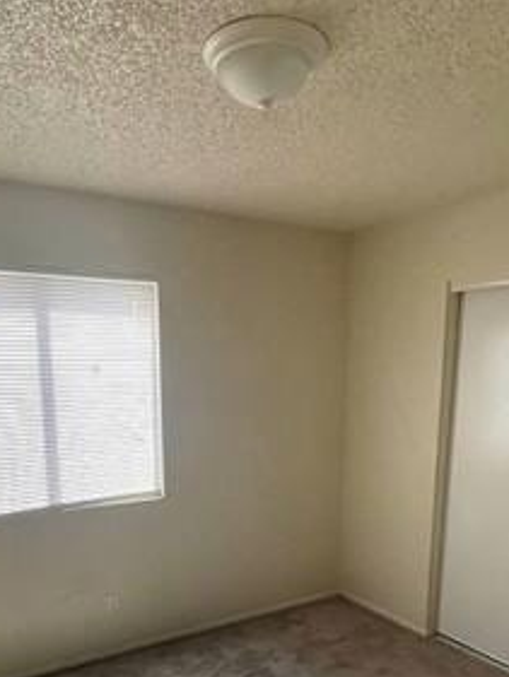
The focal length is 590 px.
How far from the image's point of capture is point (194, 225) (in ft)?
11.2

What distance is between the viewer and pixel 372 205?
134 inches

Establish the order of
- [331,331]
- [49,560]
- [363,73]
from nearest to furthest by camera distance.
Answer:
[363,73] → [49,560] → [331,331]

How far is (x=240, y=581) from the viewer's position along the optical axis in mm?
3441

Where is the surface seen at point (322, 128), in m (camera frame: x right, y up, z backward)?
(0.23, 0.69, -2.34)

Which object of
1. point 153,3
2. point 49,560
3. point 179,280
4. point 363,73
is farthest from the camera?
point 179,280

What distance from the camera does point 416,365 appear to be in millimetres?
3506

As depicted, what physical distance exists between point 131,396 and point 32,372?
0.52 meters

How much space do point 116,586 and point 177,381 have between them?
1.17m

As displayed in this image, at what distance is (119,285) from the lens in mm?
3164

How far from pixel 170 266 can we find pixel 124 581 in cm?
172

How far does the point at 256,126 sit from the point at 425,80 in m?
0.58

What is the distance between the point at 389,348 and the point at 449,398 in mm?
521

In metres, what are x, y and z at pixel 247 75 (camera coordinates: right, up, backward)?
(-0.02, 0.65, -1.78)

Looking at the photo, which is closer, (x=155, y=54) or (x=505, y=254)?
(x=155, y=54)

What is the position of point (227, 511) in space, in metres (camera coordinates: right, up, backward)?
(-0.16, -1.06, -3.42)

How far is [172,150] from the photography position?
254 centimetres

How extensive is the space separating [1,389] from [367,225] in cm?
232

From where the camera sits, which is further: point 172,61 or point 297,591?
point 297,591

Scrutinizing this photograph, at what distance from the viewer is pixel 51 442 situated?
289 cm

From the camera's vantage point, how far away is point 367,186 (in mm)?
3050

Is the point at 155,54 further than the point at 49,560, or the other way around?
the point at 49,560

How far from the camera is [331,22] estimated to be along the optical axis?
1.71 meters
